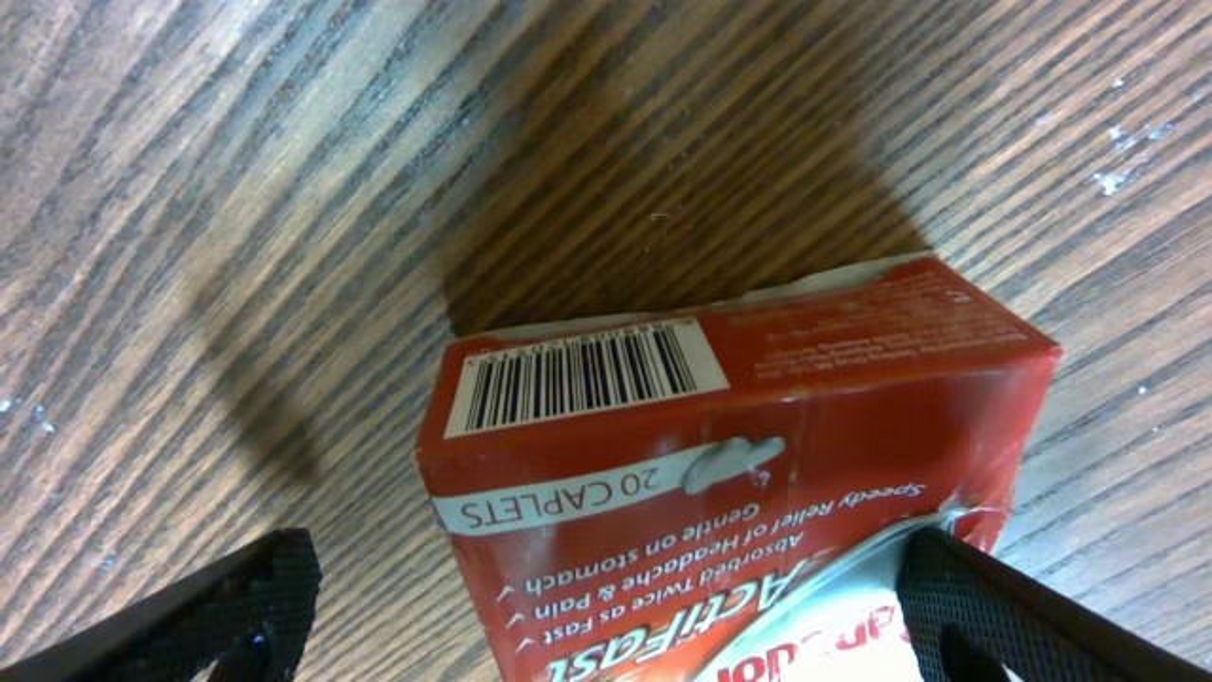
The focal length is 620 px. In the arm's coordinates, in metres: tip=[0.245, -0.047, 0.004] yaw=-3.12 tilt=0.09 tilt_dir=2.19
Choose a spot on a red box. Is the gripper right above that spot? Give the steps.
Red box: pixel (667, 455)
Going straight down, the gripper lands at: (599, 563)
Offset right in the picture ≈ 0.007 m
Offset up in the picture ≈ 0.033 m
Picture right, in the arm's axes = (cos(yaw), sin(yaw)) = (cos(-3.12), sin(-3.12)) = (-1.000, -0.022)
Picture up, in the arm's axes = (-sin(yaw), cos(yaw)) = (0.022, -1.000)
Move = offset right · picture right + offset up · picture up = 0.007 · (-1.000, -0.022) + 0.033 · (0.022, -1.000) = (-0.006, -0.033) m
Goal = tip + move = (0.245, -0.047) + (-0.006, -0.033) = (0.239, -0.080) m
Length of the move = √((-0.006)² + (-0.033)²) = 0.034 m
Lined up (within 0.02 m)? 0.034 ≥ 0.02, so no
